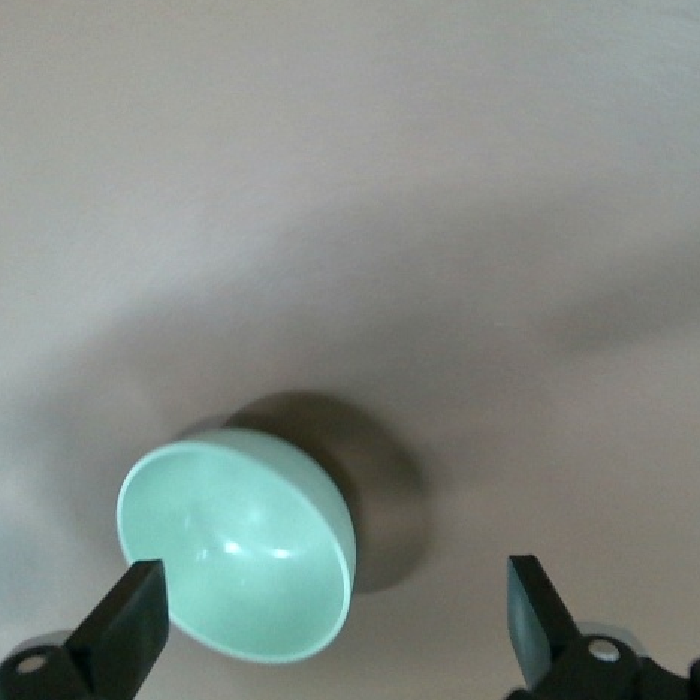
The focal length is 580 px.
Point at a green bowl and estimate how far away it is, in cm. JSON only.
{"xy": [246, 522], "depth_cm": 33.3}
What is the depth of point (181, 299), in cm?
31.5
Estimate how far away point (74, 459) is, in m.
0.387
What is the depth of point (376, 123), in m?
0.250
